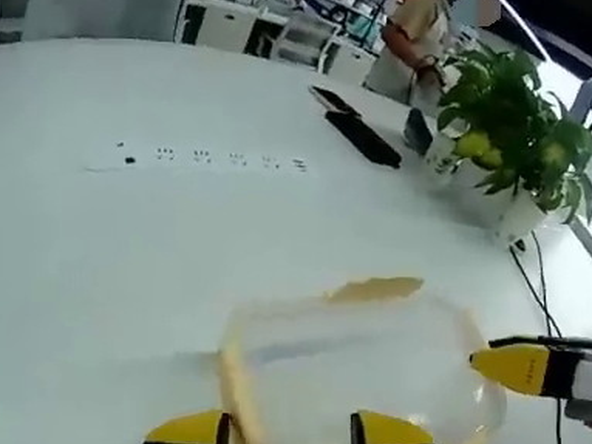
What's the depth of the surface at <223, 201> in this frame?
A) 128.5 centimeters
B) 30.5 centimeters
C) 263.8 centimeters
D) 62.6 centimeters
B
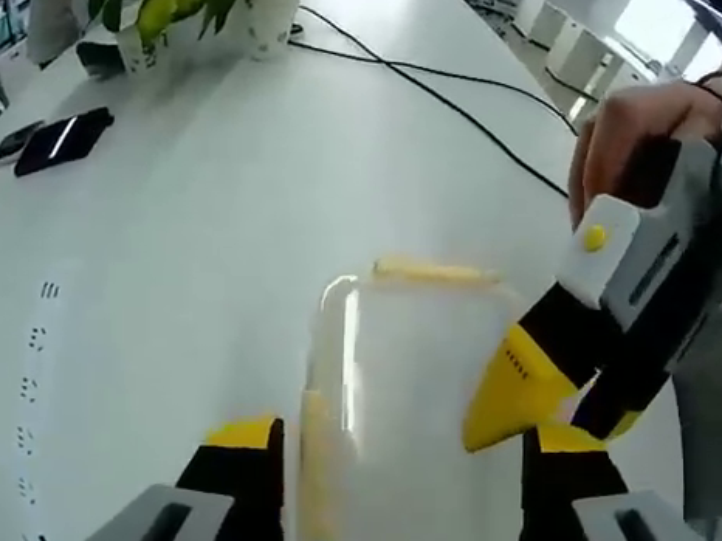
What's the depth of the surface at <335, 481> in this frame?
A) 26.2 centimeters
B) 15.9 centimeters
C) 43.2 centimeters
B
